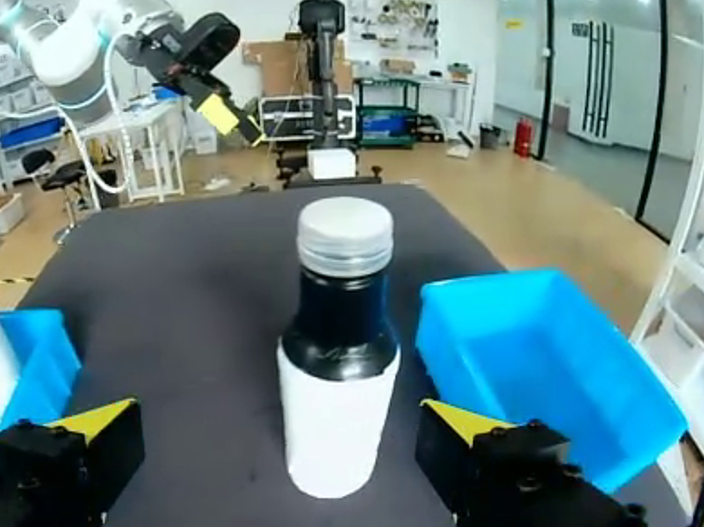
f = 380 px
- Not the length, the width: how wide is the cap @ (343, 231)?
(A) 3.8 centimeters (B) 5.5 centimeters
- A
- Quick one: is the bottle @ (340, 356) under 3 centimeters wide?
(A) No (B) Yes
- A
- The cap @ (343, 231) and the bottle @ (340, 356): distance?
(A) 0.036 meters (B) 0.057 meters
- B
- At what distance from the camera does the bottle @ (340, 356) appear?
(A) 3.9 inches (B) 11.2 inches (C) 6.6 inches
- C
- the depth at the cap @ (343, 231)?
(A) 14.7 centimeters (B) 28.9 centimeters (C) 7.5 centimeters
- A
